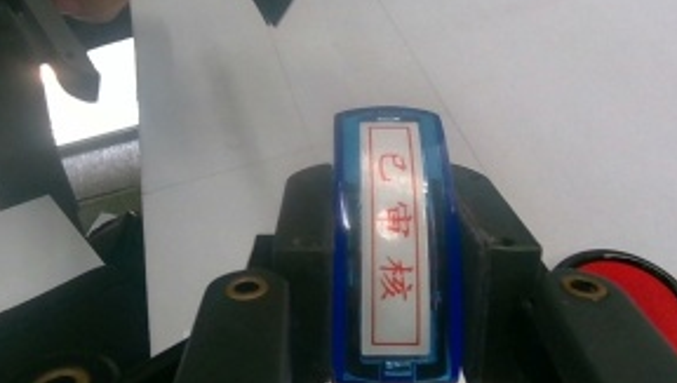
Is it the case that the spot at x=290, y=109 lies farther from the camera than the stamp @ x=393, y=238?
yes
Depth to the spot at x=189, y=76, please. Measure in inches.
14.7 in
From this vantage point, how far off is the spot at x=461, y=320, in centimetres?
8.3 cm
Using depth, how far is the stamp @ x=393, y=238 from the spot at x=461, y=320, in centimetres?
1.7 cm
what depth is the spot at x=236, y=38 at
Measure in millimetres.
396 mm
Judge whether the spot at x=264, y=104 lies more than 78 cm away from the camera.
no
